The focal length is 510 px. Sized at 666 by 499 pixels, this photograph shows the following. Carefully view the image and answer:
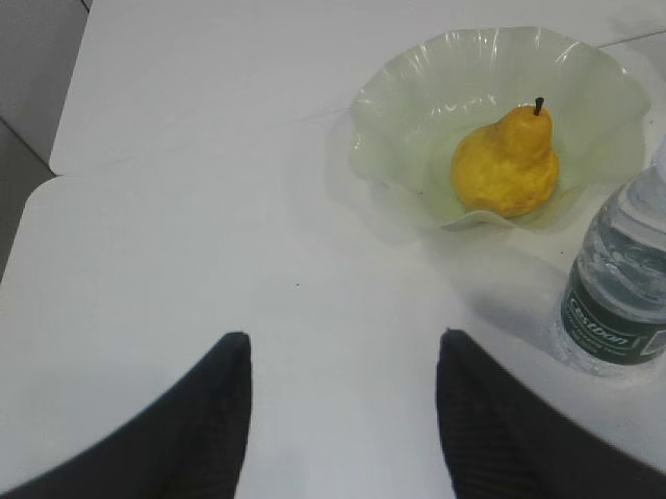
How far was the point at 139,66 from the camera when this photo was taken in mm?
615

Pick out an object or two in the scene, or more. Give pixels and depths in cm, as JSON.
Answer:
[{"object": "bottle", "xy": [619, 282], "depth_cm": 23.7}]

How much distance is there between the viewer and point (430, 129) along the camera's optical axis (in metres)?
0.457

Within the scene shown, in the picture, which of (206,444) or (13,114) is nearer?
(206,444)

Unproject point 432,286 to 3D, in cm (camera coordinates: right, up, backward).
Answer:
(7.1, -3.9, -36.9)

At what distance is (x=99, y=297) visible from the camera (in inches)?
16.54

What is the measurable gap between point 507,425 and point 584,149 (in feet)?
1.244

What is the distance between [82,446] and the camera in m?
0.350

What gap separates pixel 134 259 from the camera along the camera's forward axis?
0.437 metres

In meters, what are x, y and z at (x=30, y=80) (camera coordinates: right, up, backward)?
(-0.603, 0.303, -1.027)

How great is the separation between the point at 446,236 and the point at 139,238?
0.862ft

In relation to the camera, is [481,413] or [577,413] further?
[577,413]

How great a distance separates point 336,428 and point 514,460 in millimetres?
265

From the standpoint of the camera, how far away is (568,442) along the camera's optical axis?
0.075 m

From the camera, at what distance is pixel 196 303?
0.399 meters

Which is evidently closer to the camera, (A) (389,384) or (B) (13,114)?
(A) (389,384)

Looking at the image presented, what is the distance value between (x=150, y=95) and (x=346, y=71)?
0.222 meters

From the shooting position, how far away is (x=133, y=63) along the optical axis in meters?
0.620
